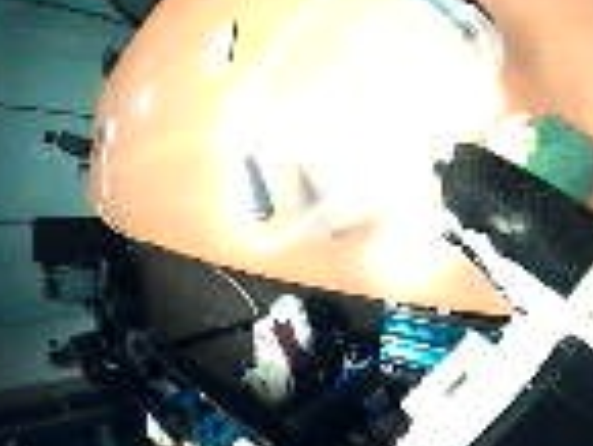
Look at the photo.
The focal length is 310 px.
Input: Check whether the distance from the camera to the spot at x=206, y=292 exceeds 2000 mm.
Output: Yes.
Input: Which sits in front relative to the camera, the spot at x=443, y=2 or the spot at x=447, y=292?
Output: spot at x=443, y=2
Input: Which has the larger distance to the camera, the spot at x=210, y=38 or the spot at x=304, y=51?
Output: spot at x=210, y=38
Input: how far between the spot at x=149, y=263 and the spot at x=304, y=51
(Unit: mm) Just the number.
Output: 3602
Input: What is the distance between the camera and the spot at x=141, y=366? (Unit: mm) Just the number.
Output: 1076
